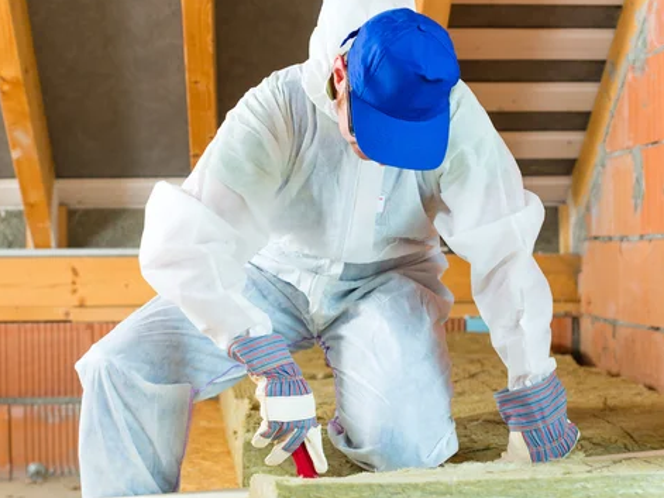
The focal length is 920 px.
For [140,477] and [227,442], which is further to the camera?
[227,442]

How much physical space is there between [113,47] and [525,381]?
2.05 metres

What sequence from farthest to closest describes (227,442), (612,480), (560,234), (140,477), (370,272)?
(560,234) > (227,442) > (370,272) > (140,477) > (612,480)

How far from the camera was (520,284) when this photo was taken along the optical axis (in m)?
1.88

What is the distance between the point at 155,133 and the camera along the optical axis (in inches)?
139

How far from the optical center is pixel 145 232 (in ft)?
6.07

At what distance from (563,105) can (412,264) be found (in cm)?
150

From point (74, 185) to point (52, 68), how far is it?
0.57m

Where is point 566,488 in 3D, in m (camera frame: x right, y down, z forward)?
(0.35, 0.36, 1.40)

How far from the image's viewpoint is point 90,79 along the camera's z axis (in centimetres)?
333

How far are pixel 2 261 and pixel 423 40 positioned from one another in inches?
92.2

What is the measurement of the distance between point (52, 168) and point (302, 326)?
1857mm

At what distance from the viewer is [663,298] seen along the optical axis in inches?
116

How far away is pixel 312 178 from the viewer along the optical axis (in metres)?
1.99

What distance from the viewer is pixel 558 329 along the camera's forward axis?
3.70 metres

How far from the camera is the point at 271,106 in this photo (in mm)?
1928

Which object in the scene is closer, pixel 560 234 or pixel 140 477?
pixel 140 477

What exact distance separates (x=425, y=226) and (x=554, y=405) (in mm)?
487

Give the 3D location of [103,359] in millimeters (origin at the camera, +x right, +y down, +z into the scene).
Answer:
(-454, 219, 1833)

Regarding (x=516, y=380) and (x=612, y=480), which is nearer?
(x=612, y=480)

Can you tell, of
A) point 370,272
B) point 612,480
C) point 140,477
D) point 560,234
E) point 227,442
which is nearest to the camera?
point 612,480

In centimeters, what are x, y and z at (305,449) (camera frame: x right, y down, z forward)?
(-5, 40, 184)

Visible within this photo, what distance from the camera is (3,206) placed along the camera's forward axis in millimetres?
3751
